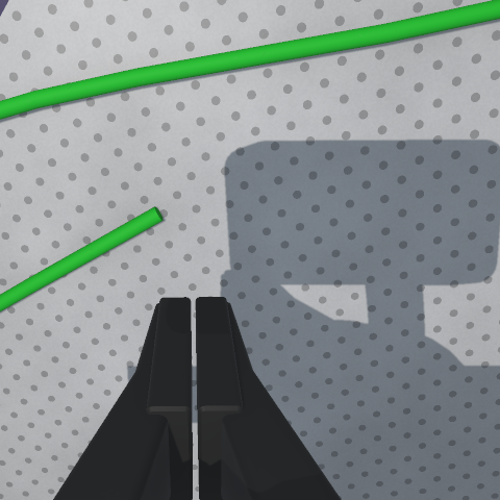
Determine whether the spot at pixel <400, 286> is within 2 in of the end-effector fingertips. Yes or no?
No
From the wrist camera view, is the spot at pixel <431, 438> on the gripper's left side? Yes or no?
No
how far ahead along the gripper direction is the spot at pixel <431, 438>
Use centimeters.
6.5
